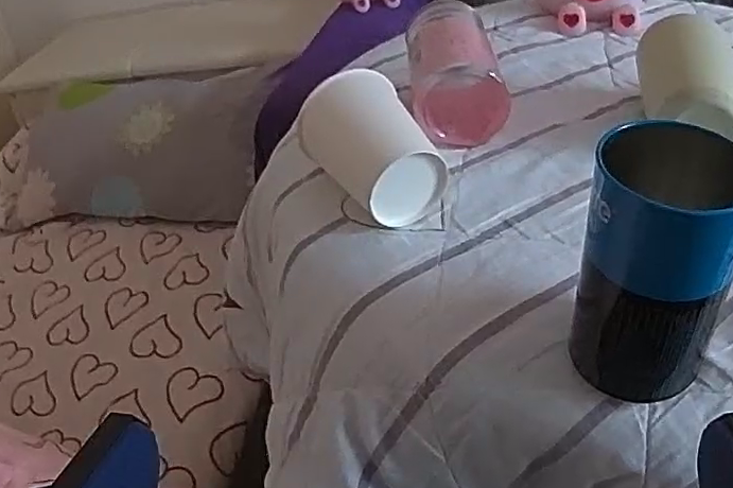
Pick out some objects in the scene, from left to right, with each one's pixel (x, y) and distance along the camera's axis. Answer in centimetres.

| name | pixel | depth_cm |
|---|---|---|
| gray floral pillow | [176, 149] | 113.7 |
| white paper cup | [355, 125] | 37.9 |
| pink transparent cup | [460, 98] | 43.5 |

